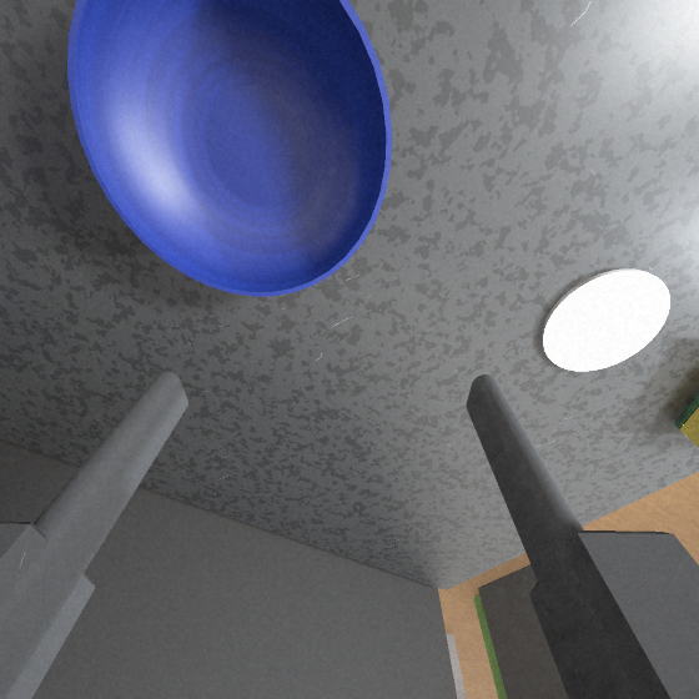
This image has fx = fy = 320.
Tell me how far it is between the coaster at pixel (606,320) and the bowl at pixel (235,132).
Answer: 313 millimeters.
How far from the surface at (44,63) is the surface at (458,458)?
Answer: 466 millimeters.
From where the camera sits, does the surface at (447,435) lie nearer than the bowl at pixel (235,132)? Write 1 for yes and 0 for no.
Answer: 0
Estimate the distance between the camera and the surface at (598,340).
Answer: 277 millimeters.
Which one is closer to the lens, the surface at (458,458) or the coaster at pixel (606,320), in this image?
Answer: The coaster at pixel (606,320).
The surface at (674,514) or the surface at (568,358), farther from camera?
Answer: The surface at (674,514).
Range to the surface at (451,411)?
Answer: 333 millimeters.
